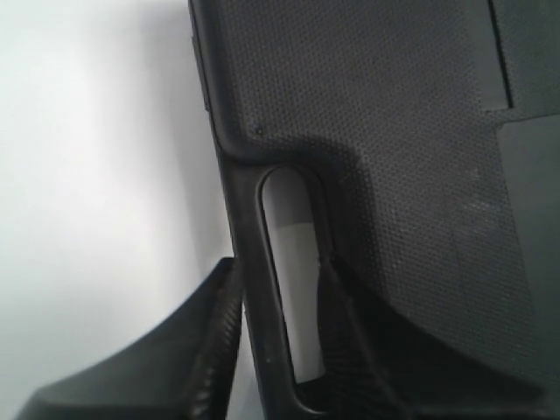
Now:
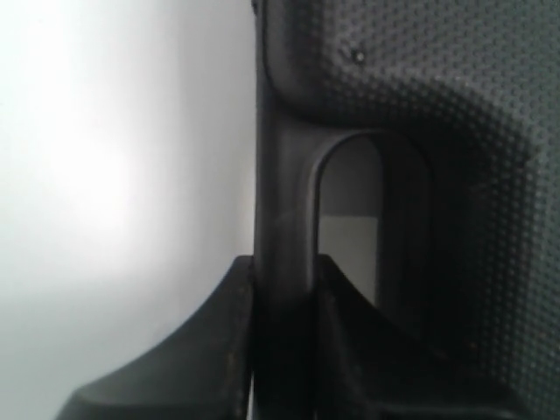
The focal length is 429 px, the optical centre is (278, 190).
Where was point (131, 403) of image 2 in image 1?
on the gripper
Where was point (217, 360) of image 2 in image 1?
on the gripper
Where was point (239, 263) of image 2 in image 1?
on the gripper
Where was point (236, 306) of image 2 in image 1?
on the gripper
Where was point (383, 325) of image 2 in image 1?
on the gripper
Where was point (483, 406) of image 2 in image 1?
on the gripper
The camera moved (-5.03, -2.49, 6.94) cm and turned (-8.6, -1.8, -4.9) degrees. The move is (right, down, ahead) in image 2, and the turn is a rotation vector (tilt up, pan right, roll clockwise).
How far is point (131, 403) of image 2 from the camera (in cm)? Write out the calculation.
Same point in image 1: it moves with the camera, so can't triangulate
Depth by eye ≈ 5.2 cm
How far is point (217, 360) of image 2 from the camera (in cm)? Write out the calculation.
Same point in image 1: it moves with the camera, so can't triangulate
Depth by eye ≈ 6.7 cm
